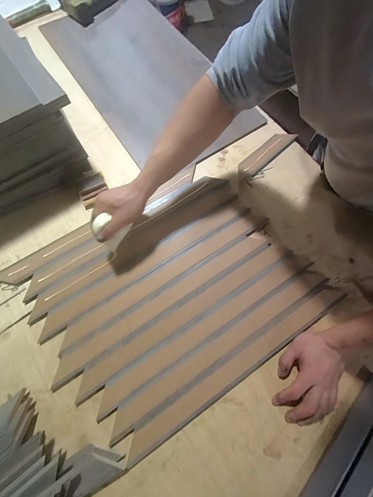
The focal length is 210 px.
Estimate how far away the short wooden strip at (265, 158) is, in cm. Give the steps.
Edge pixels: (239, 179), (294, 134)
Real size ≈ 18.1 cm
Size in pixels = √((294 - 239)² + (179 - 134)²) = 71 px
Depth = focal length · real size / size in pixels = 210 · 18.1 / 71 = 53.5 cm
